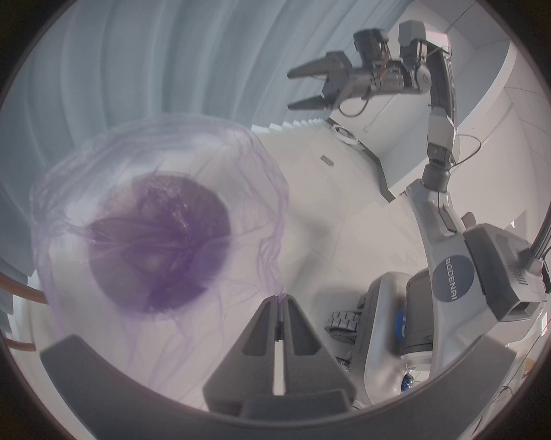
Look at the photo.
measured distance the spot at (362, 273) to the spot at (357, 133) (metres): 2.14
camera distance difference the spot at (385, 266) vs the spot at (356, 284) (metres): 0.16
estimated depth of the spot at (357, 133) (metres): 1.83
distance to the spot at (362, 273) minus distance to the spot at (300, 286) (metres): 0.14
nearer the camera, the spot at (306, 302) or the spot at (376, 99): spot at (306, 302)
